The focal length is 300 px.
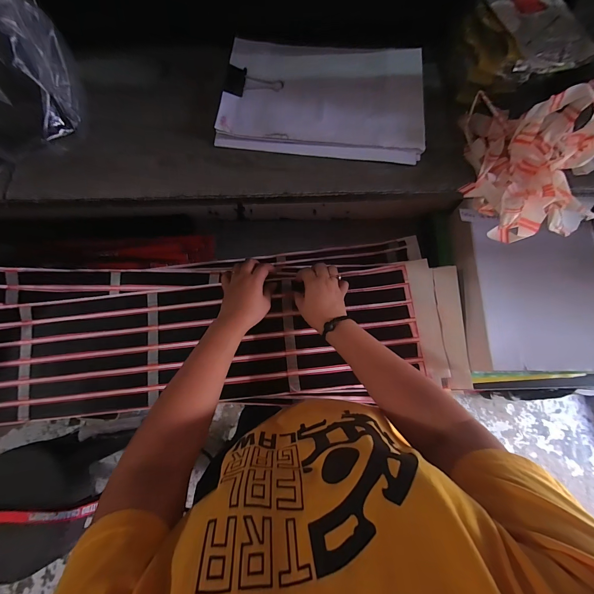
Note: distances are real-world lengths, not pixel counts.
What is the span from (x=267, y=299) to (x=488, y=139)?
1.193 ft

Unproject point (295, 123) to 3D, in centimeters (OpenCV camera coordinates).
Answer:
(-0.2, -18.4, 31.7)

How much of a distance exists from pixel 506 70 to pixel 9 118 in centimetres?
47.7

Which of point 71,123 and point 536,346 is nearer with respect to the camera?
point 71,123

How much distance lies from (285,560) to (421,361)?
0.389 m

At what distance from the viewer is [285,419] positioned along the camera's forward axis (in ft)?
1.453

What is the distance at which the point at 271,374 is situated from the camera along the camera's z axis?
1.734ft

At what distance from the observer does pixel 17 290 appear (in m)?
0.555

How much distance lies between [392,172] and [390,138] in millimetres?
36

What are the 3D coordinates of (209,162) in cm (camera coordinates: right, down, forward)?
(-9.3, -14.3, 31.8)

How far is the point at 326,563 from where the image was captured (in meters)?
0.203

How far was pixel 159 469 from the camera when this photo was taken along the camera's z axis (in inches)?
13.19

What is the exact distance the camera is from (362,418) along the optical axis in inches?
13.72

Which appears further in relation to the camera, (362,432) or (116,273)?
(116,273)

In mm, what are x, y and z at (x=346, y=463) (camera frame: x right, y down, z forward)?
(44, 148, 266)

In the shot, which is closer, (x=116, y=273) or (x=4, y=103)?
(x=4, y=103)

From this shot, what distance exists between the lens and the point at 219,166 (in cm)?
31.8

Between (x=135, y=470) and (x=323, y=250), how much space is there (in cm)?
45.1

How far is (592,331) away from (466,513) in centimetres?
43.3

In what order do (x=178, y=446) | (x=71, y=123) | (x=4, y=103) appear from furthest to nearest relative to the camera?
(x=178, y=446)
(x=71, y=123)
(x=4, y=103)

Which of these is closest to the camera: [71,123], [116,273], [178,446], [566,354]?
[71,123]

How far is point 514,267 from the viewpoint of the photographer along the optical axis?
490mm

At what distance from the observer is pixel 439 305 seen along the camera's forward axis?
52.9cm
